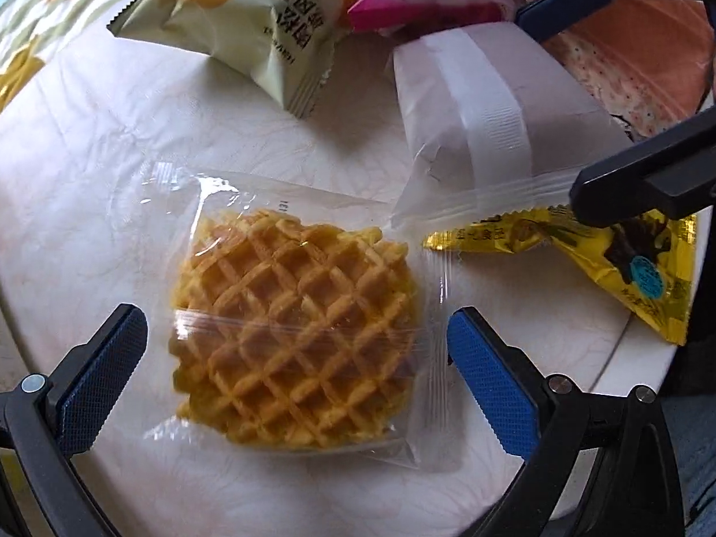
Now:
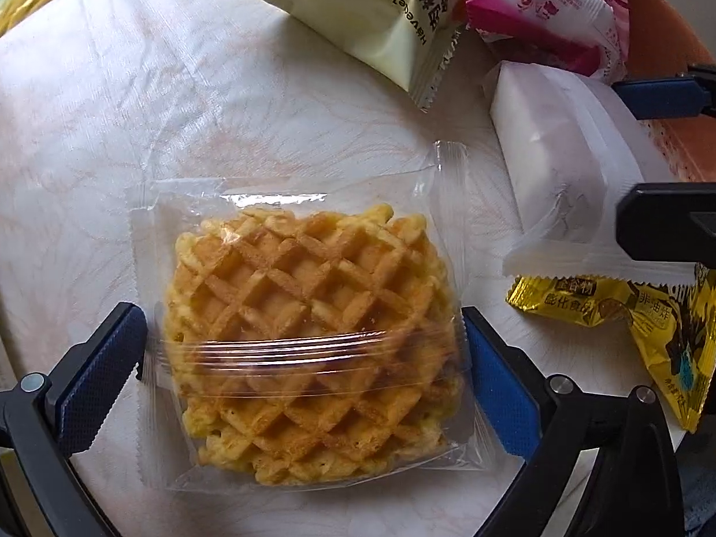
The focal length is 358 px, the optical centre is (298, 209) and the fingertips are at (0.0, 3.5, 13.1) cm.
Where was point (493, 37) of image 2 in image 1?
[389, 30]
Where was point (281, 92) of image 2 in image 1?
[199, 128]
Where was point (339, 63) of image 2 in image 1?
[243, 90]
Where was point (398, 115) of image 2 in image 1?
[296, 120]
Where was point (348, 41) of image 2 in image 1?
[245, 71]
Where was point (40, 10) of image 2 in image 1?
[15, 98]
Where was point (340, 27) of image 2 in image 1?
[240, 59]
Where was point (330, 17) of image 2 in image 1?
[232, 52]
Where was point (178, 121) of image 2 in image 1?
[127, 172]
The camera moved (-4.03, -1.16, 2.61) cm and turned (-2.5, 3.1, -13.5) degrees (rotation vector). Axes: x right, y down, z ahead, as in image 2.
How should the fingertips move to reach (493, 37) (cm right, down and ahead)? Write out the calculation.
Same point in image 1: (389, 30)
Lens distortion: too large to triangulate
Estimated depth: about 13.6 cm
Right of the camera: about 9.2 cm
Down from the camera: about -8.1 cm
From the fingertips = (right, down, depth) - fingertips = (9.2, -8.1, 13.6) - (0.0, 3.5, 13.1) = (9.2, -11.6, 0.5) cm
Would the fingertips close on that exact spot? no
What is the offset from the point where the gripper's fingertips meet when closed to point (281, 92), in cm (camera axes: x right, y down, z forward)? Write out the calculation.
Same point in image 1: (199, 128)
Lens distortion: small
With the camera's turn undone = (199, 128) rotated by (2.5, -3.1, 13.5) degrees = (201, 86)
Disparity in x = 201 - 281 = -80 px
Pixels from centre = 201 - 298 = -97 px
Depth = (focal length * move right - pixels from centre * move ahead) / disparity = (358 * (-4.03) - (-97) * 2.61) / (-80) = (-1442.74 - (-253.17)) / (-80) = -1189.57 / (-80) = 14.9 cm
Right of the camera: about -0.7 cm
Down from the camera: about -5.1 cm
From the fingertips = (right, down, depth) - fingertips = (-0.7, -5.1, 14.9) - (0.0, 3.5, 13.1) = (-0.7, -8.6, 1.8) cm
Would the fingertips close on that exact spot? no
